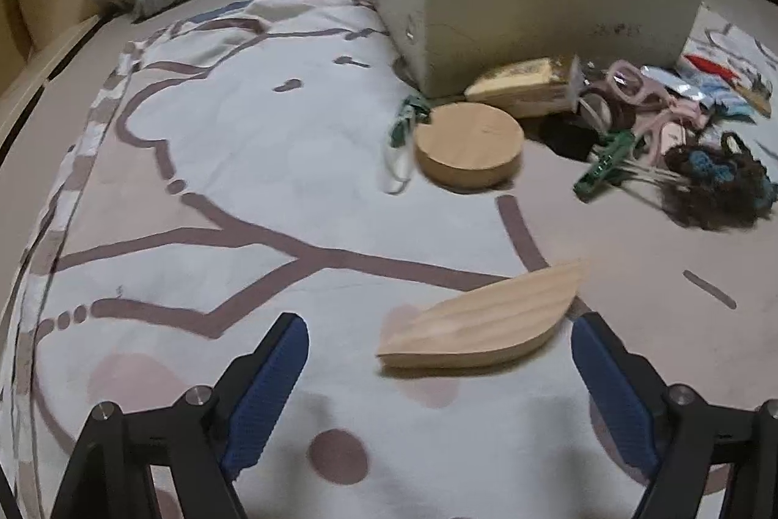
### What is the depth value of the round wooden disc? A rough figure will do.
0.22m

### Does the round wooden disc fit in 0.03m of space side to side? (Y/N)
N

